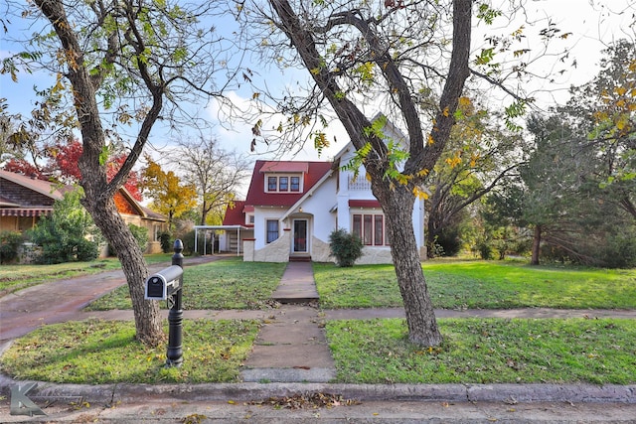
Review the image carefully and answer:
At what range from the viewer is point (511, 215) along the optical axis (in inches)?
792

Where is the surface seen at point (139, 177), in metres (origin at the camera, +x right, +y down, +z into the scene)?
(-15.85, -3.09, 32.81)

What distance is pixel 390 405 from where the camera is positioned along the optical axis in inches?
153

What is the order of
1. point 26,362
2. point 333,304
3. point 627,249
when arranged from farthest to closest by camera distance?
point 627,249
point 333,304
point 26,362

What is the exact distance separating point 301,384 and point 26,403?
287 centimetres

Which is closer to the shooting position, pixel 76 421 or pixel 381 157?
pixel 76 421

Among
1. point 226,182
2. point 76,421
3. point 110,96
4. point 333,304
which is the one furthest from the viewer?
point 226,182

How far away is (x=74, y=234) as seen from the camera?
18891 millimetres

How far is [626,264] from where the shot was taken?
16531mm

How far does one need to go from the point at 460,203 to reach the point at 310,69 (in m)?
22.3

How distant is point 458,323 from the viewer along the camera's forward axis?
257 inches

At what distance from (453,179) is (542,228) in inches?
200

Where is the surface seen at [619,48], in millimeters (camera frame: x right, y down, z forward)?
(5694, -3096, 6973)

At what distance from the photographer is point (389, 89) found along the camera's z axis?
5.63 meters

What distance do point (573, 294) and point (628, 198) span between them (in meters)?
8.05

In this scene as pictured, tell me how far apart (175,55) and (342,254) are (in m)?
11.5

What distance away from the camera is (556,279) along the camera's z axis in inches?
460

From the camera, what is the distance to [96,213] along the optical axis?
5105 mm

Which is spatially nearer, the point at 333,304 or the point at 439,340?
the point at 439,340

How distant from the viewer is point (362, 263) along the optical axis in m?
17.1

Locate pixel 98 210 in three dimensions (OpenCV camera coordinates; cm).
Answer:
(-302, -3, 509)

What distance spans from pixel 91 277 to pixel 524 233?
2220 centimetres

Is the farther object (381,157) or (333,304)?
(333,304)
